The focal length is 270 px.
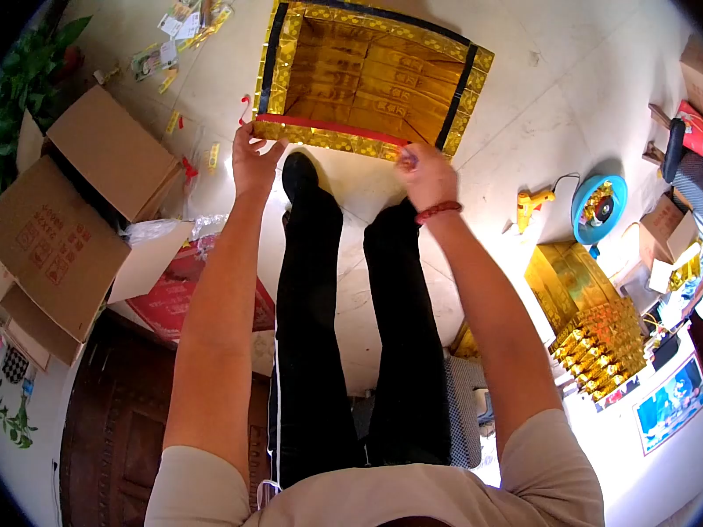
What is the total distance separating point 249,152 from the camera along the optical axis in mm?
350

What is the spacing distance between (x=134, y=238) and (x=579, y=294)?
144.3 centimetres

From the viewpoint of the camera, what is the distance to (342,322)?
123.6 cm

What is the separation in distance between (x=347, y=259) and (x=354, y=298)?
0.198m

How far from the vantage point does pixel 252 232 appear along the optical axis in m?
0.328

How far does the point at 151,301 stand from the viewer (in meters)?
1.110

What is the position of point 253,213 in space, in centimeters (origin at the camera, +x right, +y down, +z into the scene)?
(-12.8, -6.6, 33.2)

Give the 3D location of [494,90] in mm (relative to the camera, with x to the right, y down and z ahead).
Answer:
(413, -508, 585)

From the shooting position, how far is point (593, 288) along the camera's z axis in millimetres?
744

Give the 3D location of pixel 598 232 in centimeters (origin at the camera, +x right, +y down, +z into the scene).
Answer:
(111.6, -15.0, 82.7)

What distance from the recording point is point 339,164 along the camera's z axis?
0.746 meters

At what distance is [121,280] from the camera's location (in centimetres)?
56.3

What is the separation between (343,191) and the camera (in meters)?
0.789

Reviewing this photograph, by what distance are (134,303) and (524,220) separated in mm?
1918

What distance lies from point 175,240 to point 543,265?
1.339 m

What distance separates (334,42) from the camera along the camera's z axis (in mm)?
486

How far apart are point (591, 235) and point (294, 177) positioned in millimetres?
1235
